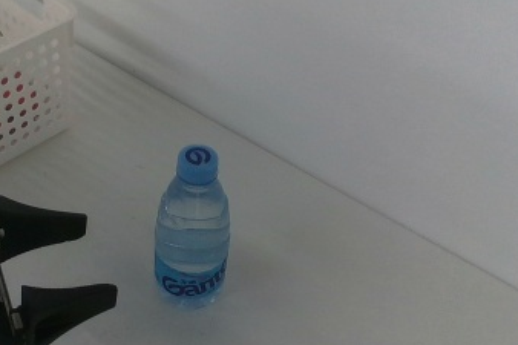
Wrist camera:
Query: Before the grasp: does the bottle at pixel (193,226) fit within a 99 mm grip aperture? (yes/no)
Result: Yes
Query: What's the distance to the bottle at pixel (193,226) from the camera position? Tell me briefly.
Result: From the lens, the bottle at pixel (193,226) is about 550 mm away.
